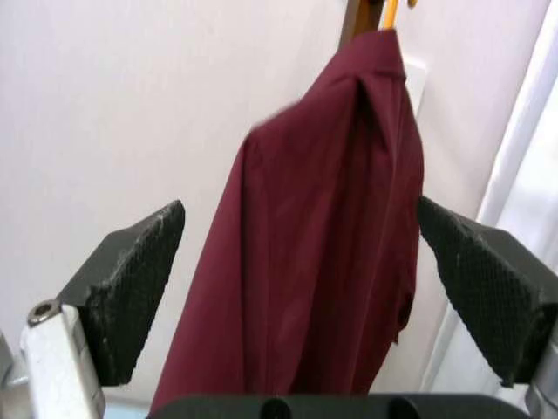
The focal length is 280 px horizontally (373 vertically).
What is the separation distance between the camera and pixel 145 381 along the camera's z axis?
617mm

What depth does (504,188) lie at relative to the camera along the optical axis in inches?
20.01

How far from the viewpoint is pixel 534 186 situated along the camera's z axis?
0.479 m

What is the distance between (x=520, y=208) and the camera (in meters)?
0.490

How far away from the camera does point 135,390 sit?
24.50 inches

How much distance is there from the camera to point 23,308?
1.807ft

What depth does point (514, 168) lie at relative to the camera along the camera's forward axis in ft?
1.628

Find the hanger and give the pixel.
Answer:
(388, 13)

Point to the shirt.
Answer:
[323,245]
